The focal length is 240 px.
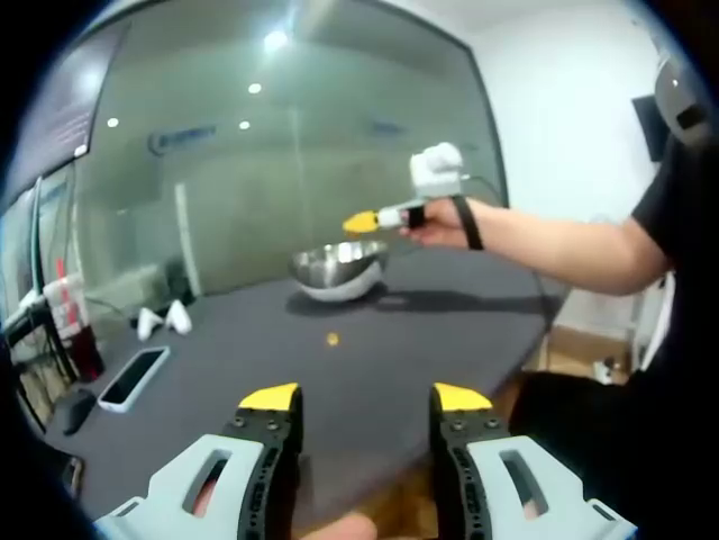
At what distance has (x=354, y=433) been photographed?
155 mm

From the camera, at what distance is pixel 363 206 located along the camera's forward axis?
891 mm

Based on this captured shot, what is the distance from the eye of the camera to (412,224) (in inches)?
13.19

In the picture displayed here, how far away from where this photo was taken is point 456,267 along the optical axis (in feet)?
1.84

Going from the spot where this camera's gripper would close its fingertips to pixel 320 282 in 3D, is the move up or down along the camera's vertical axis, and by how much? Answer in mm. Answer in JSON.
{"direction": "up", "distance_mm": 35}

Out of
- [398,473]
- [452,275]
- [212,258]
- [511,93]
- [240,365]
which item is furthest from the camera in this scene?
[511,93]

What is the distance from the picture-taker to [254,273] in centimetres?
72.9

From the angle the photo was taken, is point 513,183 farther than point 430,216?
Yes

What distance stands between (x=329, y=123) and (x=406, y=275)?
2.107ft

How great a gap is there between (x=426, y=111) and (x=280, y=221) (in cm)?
89.7

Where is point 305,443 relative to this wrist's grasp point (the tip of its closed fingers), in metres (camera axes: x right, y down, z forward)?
(-0.045, 0.081, 0.022)

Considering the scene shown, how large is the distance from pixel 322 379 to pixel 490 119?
1.82 metres

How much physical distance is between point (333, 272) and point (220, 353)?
216 millimetres

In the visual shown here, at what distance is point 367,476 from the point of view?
0.12m

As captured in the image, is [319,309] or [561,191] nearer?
[319,309]

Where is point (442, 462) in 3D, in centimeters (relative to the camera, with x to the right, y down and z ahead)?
(2.6, 6.4, 5.9)

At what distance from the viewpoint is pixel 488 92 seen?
1162mm

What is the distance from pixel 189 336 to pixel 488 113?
76.36 inches

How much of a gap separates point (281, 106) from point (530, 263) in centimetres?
86.6

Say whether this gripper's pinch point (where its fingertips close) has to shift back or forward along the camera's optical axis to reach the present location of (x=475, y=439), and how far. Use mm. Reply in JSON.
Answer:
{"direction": "back", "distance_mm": 65}

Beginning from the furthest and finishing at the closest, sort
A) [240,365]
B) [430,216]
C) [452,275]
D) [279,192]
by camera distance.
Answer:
[279,192] > [452,275] > [430,216] > [240,365]

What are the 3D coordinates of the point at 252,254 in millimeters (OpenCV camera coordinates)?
(-372, -61, 714)

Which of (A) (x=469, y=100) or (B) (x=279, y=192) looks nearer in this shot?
(B) (x=279, y=192)

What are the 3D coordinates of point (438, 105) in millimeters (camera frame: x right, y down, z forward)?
(389, -903, 1007)

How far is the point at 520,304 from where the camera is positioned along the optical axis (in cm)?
31.3

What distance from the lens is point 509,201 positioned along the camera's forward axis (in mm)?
1386

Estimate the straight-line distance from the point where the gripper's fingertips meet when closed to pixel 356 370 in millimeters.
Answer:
125
